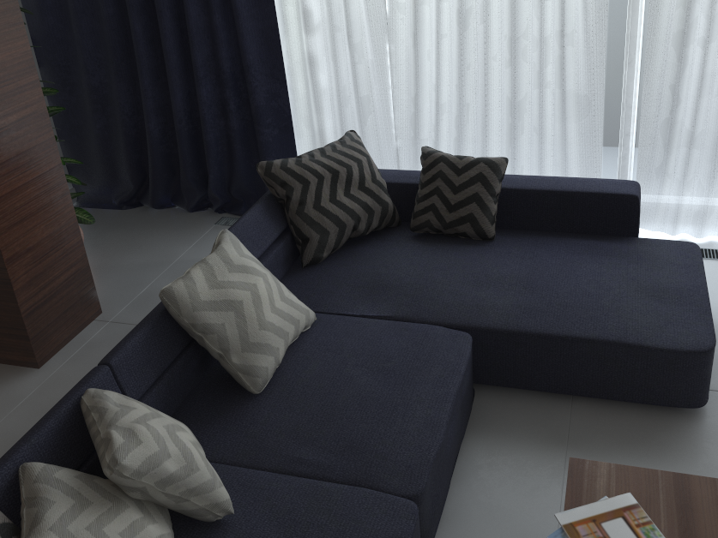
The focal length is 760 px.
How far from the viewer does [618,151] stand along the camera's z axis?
3.93 meters

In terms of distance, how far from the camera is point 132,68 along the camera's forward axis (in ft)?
14.6

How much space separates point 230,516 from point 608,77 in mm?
2826

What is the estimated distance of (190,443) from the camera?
6.96 ft

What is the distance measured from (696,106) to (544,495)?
210cm

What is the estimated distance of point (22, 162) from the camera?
10.4 ft

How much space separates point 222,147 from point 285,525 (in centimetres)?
287

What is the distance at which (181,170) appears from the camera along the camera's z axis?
4604 mm

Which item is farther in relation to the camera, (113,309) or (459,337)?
(113,309)

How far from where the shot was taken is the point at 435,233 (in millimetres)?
3440

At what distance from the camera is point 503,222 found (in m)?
3.51

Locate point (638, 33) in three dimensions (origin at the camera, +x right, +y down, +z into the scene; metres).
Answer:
(1.37, -1.15, 3.59)

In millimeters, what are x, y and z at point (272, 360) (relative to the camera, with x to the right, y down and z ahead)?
(-291, 306, 2601)

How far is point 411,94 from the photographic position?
404 cm

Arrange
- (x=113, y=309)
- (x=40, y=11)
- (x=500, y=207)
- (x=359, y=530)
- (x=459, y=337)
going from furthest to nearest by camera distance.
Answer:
(x=40, y=11) > (x=113, y=309) > (x=500, y=207) > (x=459, y=337) > (x=359, y=530)

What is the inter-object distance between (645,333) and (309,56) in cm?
234

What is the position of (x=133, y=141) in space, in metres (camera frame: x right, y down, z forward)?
(-1.38, -0.78, 4.67)

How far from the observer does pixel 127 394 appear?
92.5 inches

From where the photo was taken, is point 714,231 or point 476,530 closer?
point 476,530

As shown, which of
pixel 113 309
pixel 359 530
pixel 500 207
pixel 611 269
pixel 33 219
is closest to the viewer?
pixel 359 530

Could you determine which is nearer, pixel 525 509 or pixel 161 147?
pixel 525 509

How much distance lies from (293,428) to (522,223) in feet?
5.25

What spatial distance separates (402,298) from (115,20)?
2530 millimetres
